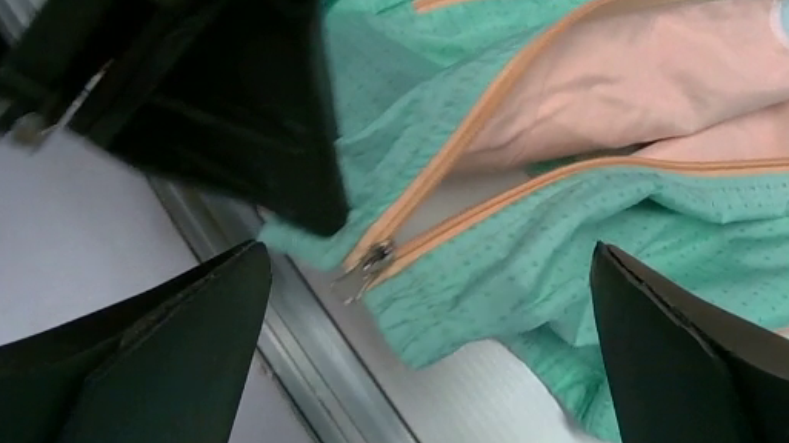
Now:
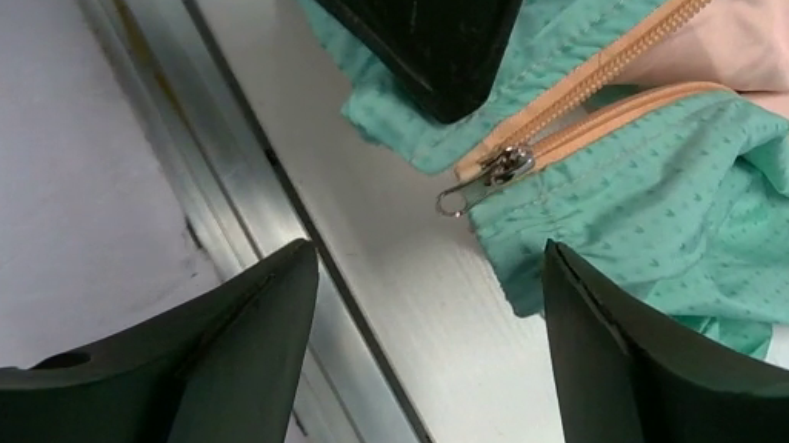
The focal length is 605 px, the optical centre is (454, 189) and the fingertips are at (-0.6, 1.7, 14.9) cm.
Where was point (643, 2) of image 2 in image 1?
[441, 133]
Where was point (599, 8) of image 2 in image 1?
[413, 143]
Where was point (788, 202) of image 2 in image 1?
[726, 226]
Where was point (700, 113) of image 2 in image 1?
[553, 197]
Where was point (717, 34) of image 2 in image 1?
[580, 115]
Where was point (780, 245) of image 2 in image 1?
[721, 263]
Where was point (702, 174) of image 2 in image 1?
[539, 246]
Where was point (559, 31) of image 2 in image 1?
[391, 163]
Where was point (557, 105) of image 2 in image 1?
[402, 211]
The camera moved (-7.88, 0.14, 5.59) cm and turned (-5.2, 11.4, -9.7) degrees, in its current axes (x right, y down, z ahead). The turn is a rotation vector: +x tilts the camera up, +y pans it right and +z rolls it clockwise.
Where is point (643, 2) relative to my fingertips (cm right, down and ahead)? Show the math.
Match in image 1: (441, 133)
Lens distortion: small
Corrected for the turn = (441, 133) rotated by (5.2, -11.4, 9.7) degrees = (333, 63)
Parallax in x = 333 − 643 = -310 px
Pixels from centre = 333 − 454 = -121 px
Depth = (focal length × move right − pixels from centre × move ahead) ÷ parallax = (605 × (-7.88) − (-121) × 5.59) ÷ (-310) = (-4767.4 − (-676.39)) ÷ (-310) = -4091.01 ÷ (-310) = 13.2 cm
Right of the camera = (x − centre x) × depth ÷ focal length = (643 − 454) × 13.2 ÷ 605 = 4.1 cm
Down from the camera = (y − centre y) × depth ÷ focal length = (2 − 189) × 13.2 ÷ 605 = -4.1 cm
From the fingertips = (right, down, depth) − fingertips = (4.1, -4.1, 13.2) − (-0.6, 1.7, 14.9) = (4.7, -5.8, -1.7) cm
Would the fingertips close on that exact spot? no
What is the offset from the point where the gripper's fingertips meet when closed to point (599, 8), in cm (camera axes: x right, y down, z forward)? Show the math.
Match in image 1: (413, 143)
Lens distortion: small
Corrected for the turn = (413, 143) rotated by (5.2, -11.4, 9.7) degrees = (302, 68)
Parallax in x = 302 − 599 = -297 px
Pixels from centre = 302 − 454 = -152 px
Depth = (focal length × move right − pixels from centre × move ahead) ÷ parallax = (605 × (-7.88) − (-152) × 5.59) ÷ (-297) = (-4767.4 − (-849.68)) ÷ (-297) = -3917.72 ÷ (-297) = 13.2 cm
Right of the camera = (x − centre x) × depth ÷ focal length = (599 − 454) × 13.2 ÷ 605 = 3.2 cm
Down from the camera = (y − centre y) × depth ÷ focal length = (8 − 189) × 13.2 ÷ 605 = -3.9 cm
From the fingertips = (right, down, depth) − fingertips = (3.2, -3.9, 13.2) − (-0.6, 1.7, 14.9) = (3.8, -5.6, -1.7) cm
Would the fingertips close on that exact spot? no
